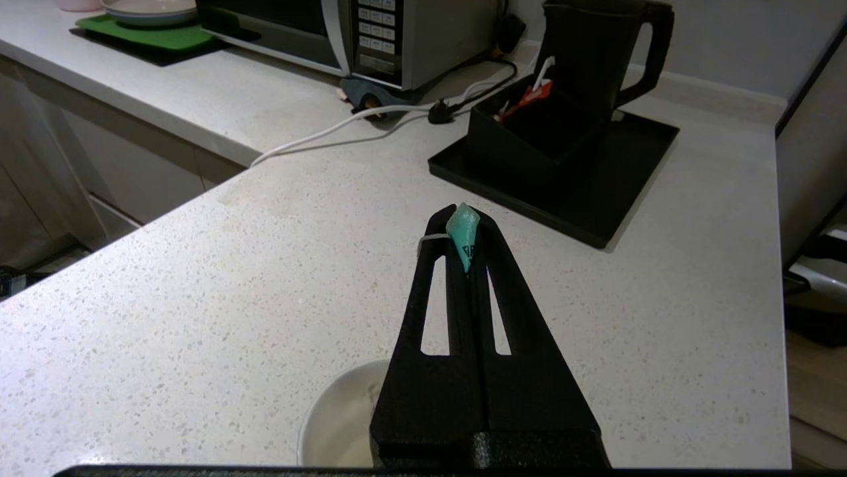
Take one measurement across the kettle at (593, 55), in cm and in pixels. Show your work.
Real size ≈ 18.3 cm
Endpoints: (540, 49), (663, 64)
Size in pixels = sqrt((663 - 540)^2 + (64 - 49)^2) = 124 px
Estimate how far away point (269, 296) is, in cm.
39.4
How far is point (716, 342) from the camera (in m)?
0.391
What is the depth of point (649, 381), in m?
0.356
